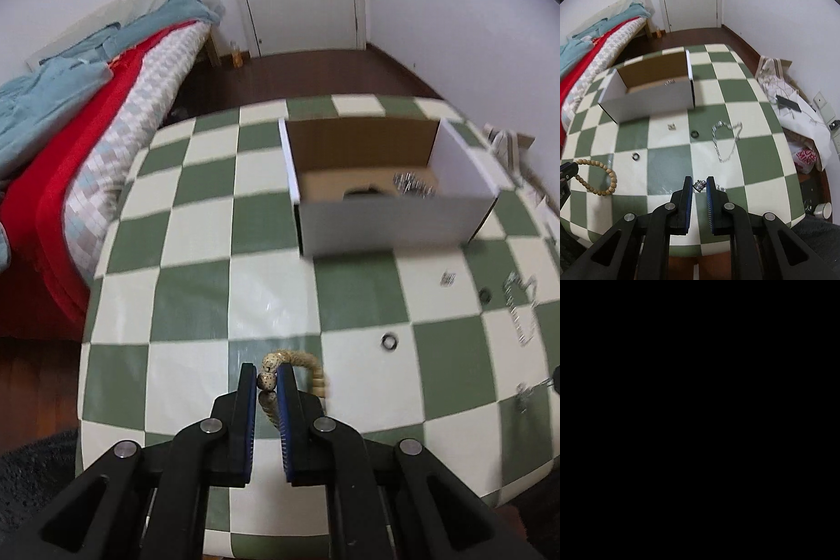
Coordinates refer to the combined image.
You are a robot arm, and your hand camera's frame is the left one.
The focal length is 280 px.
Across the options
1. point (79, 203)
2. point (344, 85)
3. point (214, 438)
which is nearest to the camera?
point (214, 438)

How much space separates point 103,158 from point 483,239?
0.557m

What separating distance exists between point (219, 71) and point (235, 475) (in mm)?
2232

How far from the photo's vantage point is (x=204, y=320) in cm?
23.1

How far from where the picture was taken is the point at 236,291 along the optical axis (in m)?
0.240

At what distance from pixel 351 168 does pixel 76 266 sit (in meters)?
0.398

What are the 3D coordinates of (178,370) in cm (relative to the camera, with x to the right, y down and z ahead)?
(-8.4, 7.4, 21.2)

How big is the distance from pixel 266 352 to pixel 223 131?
327mm

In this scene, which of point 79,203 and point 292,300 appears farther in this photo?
point 79,203

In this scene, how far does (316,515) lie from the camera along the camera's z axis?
0.147 metres

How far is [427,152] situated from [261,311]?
0.860 feet

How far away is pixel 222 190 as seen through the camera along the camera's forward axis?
303 millimetres

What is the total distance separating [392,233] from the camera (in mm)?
220

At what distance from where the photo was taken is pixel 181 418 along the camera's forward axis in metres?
0.192

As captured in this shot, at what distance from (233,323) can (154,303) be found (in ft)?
0.273

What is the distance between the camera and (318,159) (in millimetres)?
283

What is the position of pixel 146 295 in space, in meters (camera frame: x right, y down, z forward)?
(-0.130, 0.014, 0.249)

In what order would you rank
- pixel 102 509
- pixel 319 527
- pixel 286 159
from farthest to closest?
pixel 286 159 → pixel 319 527 → pixel 102 509

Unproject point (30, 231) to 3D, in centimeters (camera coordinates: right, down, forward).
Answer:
(-37.1, -8.0, 29.0)

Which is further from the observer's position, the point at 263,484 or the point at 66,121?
the point at 66,121

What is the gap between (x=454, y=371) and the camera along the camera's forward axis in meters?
0.184

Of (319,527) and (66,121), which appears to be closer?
(319,527)

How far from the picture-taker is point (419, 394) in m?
0.181
